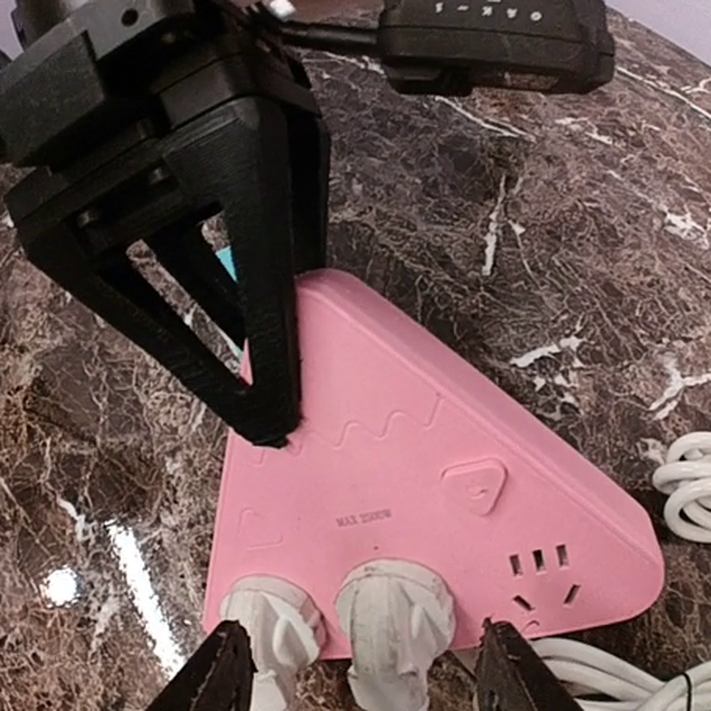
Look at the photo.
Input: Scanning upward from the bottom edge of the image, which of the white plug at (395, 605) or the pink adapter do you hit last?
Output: the pink adapter
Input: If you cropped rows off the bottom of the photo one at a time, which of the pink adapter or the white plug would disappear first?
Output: the white plug
